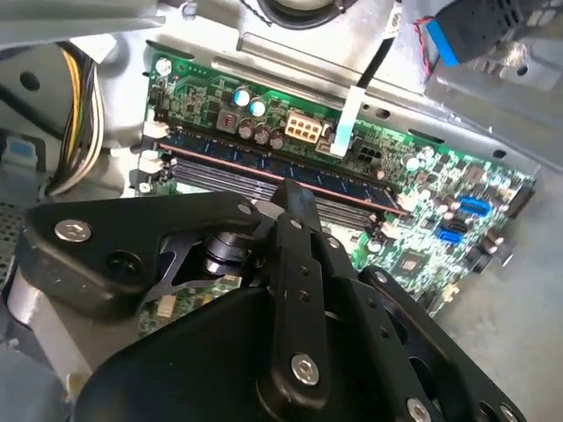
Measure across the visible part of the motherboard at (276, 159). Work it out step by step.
True span ≈ 24.5 cm
Endpoints: (147, 106), (511, 256)
Span in the image = √((511 - 147)² + (256 - 106)²) = 394 px
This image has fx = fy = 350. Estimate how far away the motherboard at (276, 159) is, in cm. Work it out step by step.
Depth = focal length × true span / span in the image = 350 × 24.5 / 394 = 21.8 cm
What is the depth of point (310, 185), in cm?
18.2
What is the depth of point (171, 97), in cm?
18.8
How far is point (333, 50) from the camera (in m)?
0.193
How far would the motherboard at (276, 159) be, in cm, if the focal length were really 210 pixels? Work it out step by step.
Depth = focal length × true span / span in the image = 210 × 24.5 / 394 = 13.1 cm
